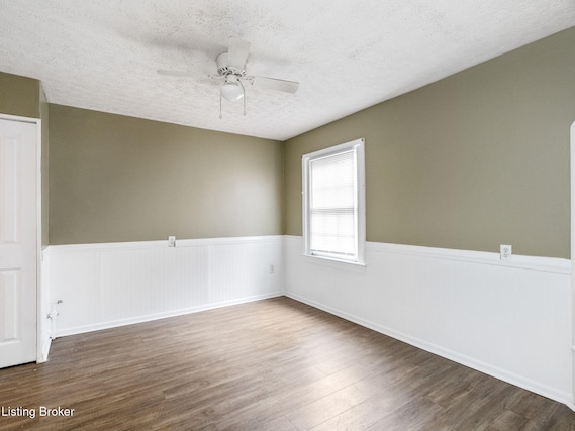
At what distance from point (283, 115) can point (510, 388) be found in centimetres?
362

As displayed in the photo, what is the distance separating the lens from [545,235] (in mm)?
2284

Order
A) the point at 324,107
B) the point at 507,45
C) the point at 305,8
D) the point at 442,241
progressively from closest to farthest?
1. the point at 305,8
2. the point at 507,45
3. the point at 442,241
4. the point at 324,107

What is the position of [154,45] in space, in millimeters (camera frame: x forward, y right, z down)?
(2318, -1054, -1341)

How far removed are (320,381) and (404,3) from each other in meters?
2.86

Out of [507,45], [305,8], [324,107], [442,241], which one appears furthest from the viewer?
[324,107]

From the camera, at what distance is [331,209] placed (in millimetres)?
4289

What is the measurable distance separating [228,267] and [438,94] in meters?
3.57

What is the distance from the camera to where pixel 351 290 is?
3.90m

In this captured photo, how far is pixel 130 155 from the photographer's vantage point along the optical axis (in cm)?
389

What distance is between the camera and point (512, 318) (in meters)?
2.44

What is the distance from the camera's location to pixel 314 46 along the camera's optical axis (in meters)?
2.35

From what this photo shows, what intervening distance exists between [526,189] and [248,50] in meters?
2.42

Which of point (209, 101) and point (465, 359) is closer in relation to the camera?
point (465, 359)

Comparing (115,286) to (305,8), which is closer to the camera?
(305,8)

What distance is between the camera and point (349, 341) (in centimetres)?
326

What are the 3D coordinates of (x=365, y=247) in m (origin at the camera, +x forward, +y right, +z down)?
(3.69, 0.97, 0.40)

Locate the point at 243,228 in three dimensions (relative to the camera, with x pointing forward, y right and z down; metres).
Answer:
(4.82, -0.73, 0.22)

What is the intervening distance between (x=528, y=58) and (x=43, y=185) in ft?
15.3

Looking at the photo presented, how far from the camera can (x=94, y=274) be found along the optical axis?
3633 mm

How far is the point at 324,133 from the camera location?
4.37 m

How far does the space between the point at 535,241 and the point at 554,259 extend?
173 mm

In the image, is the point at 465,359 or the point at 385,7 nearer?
the point at 385,7
